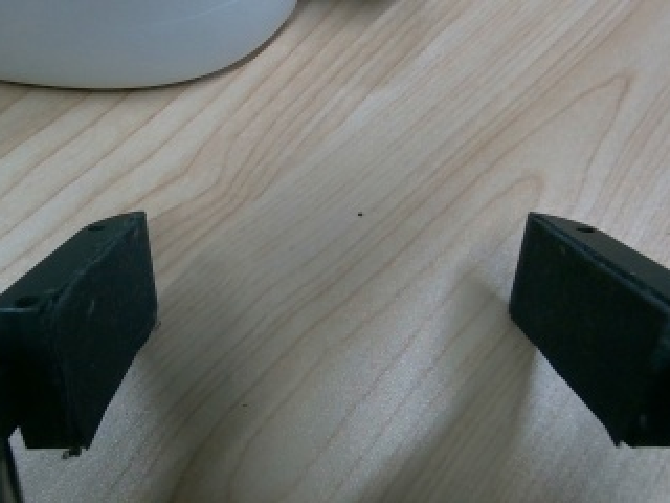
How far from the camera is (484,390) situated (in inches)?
3.85

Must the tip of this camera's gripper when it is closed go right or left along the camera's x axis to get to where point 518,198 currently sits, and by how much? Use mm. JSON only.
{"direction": "right", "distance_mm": 44}

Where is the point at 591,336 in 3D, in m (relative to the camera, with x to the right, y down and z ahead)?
(0.042, 0.014, 0.077)

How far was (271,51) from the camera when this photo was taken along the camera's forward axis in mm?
133

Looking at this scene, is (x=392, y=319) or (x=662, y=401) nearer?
(x=662, y=401)

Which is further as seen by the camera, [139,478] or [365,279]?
[365,279]

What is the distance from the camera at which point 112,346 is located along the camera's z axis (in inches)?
2.97

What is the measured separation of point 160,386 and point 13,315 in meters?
0.040

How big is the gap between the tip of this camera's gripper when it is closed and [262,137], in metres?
0.040

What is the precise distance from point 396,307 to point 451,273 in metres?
0.016

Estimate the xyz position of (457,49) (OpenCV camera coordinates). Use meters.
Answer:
(0.036, -0.060, 0.138)

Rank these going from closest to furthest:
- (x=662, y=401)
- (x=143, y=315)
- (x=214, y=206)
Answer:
(x=662, y=401), (x=143, y=315), (x=214, y=206)

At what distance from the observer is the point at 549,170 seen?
0.402ft

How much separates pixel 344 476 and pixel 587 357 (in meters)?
0.049

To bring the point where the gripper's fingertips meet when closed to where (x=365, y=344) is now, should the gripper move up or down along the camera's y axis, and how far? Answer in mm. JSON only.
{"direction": "down", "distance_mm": 18}

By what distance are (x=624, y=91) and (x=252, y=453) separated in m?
0.140

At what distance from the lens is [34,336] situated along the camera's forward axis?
0.059m

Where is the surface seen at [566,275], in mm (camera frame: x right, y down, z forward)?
(40, 4, 81)

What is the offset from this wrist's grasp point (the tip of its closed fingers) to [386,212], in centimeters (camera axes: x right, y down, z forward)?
(1.0, -1.2, 0.2)

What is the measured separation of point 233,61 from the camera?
126mm

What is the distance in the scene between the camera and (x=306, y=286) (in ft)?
0.342

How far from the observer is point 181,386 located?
93 mm

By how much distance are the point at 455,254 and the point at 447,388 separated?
0.031 metres

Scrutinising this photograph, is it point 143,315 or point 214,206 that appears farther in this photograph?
point 214,206

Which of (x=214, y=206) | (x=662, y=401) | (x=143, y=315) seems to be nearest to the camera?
(x=662, y=401)

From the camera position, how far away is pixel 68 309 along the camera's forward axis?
0.207 ft

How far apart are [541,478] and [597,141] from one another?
0.289ft
